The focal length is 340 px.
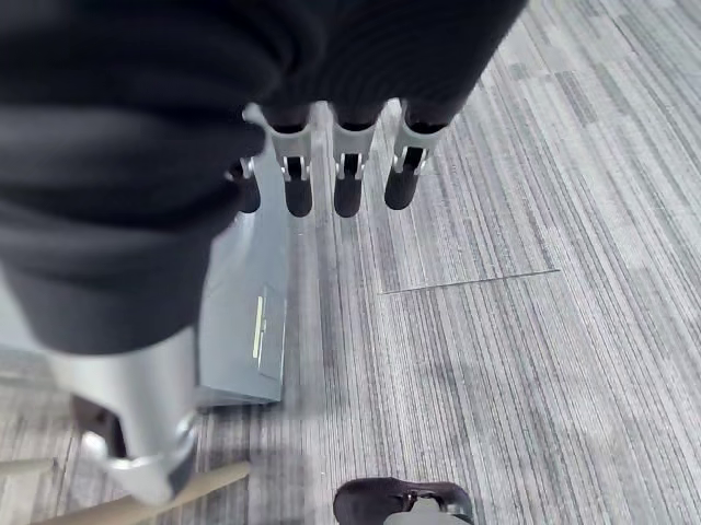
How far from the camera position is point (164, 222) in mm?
63

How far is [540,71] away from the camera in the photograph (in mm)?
711

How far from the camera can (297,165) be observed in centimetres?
16.6

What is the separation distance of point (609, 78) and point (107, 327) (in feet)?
3.10

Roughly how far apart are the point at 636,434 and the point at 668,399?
6.7cm

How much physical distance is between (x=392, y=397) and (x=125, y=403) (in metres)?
0.45

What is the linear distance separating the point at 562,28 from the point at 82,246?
1.02 meters

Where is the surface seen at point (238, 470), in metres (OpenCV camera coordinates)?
(-0.146, 0.264, 0.478)

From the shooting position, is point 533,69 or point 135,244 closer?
point 135,244

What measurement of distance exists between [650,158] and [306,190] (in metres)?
0.72

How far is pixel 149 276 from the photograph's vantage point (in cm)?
6.8

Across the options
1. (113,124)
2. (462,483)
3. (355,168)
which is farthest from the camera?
(462,483)

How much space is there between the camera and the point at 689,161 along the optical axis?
58.7 centimetres

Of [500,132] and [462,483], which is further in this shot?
[500,132]

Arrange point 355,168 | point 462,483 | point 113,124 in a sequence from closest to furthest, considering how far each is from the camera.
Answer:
point 113,124
point 355,168
point 462,483

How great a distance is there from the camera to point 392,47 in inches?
2.61

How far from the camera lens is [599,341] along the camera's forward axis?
0.49 m

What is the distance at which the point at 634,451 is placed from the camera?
1.450 ft

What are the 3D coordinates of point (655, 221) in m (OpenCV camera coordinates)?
(0.505, -0.098, 0.553)

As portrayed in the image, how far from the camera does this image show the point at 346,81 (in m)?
0.07

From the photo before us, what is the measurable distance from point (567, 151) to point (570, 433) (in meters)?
0.48

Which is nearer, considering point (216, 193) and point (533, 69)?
point (216, 193)

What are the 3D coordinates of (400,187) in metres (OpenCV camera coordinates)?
(0.026, -0.044, 0.158)
